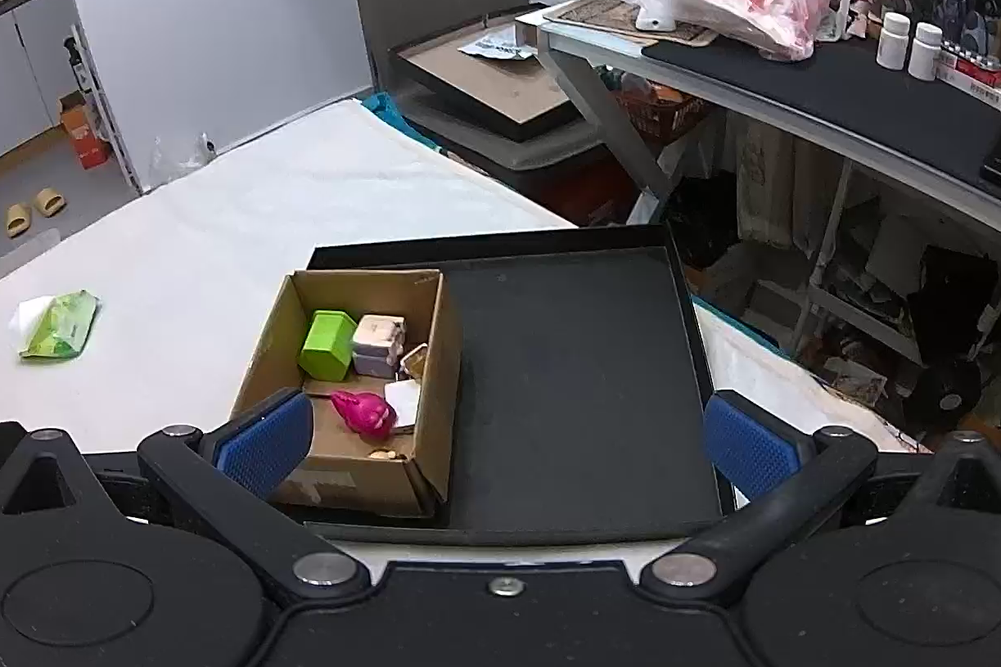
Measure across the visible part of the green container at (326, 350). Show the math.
True span ≈ 6.8 cm
Edge pixels: (319, 380), (337, 311)
Span in pixels = √((337 − 319)² + (380 − 311)²) = 71 px
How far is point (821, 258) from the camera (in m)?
0.829
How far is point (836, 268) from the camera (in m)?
0.835
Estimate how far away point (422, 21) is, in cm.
116.9
